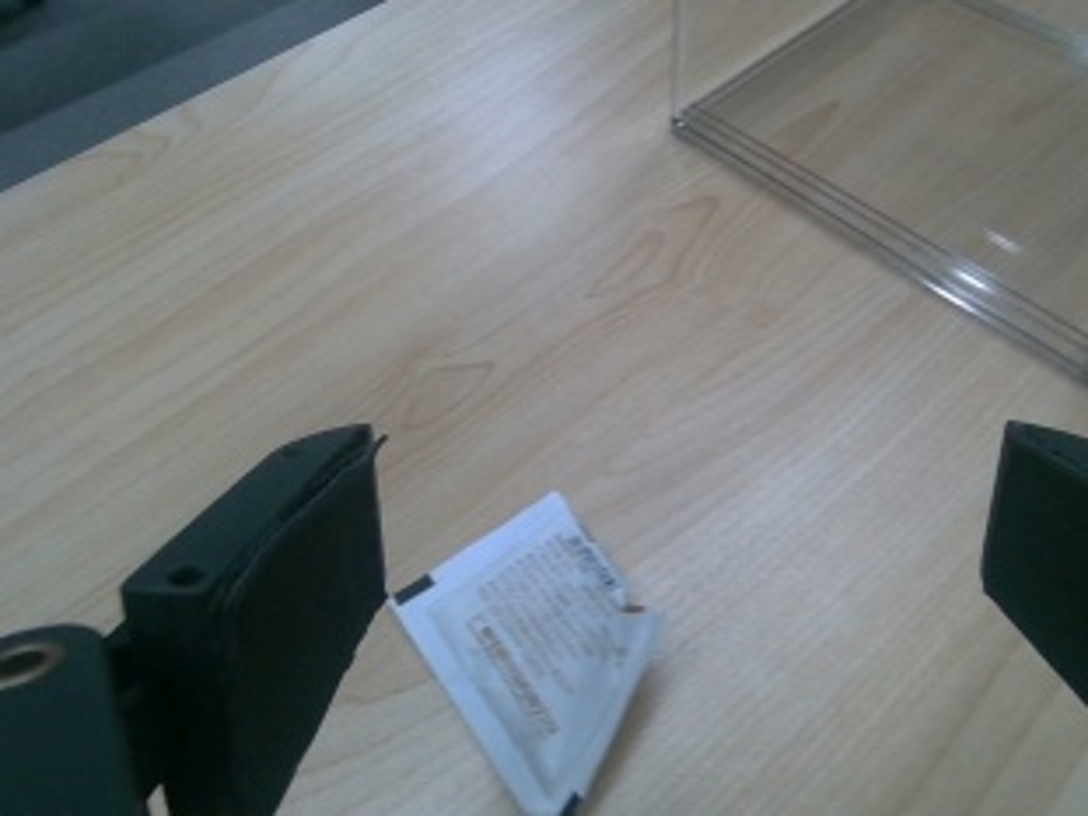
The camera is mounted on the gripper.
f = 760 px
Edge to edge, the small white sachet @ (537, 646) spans 44 millimetres.
